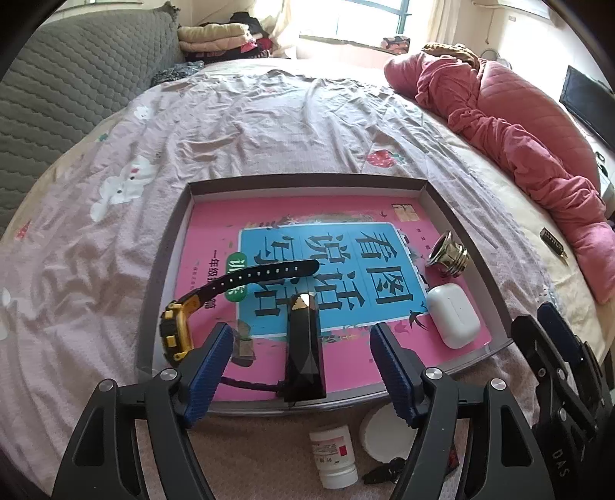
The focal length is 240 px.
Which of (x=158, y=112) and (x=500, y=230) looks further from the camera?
(x=158, y=112)

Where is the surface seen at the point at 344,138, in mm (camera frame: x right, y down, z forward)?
(75, -228, 384)

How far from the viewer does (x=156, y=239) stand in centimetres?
22.1

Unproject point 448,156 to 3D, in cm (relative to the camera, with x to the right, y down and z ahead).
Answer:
(32.5, -23.9, 41.9)

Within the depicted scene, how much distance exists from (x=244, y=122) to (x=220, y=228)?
0.949 ft

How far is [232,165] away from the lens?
1.043 ft

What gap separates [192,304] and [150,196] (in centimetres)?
18.8

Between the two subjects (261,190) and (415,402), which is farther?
(261,190)

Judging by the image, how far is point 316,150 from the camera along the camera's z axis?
34.3 centimetres

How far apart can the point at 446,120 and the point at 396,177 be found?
2.142ft

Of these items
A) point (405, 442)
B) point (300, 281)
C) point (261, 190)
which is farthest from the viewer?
point (261, 190)

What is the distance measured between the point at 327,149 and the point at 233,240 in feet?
0.750

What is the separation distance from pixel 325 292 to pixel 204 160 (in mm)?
284

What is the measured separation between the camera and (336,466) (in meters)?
0.110

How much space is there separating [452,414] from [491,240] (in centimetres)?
32.6

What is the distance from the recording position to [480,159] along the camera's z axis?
479mm

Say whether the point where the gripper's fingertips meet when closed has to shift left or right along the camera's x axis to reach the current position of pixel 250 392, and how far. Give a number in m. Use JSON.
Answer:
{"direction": "left", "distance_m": 0.036}

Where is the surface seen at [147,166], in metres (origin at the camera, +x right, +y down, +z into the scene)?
(-0.256, -0.160, 0.305)

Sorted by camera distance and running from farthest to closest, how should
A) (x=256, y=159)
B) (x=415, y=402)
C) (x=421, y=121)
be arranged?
(x=421, y=121), (x=256, y=159), (x=415, y=402)

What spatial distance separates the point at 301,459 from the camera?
0.124 meters

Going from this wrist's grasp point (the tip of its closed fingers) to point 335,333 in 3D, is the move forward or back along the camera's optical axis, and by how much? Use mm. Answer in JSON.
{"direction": "forward", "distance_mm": 45}

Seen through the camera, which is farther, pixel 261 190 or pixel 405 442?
pixel 261 190

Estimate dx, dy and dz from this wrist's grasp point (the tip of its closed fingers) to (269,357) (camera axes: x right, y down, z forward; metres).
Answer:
(-0.025, 0.033, 0.031)

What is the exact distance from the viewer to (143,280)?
188 mm

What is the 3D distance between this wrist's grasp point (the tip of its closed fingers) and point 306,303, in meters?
0.032

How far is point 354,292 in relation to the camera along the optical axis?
198 millimetres

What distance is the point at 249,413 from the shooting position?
112mm
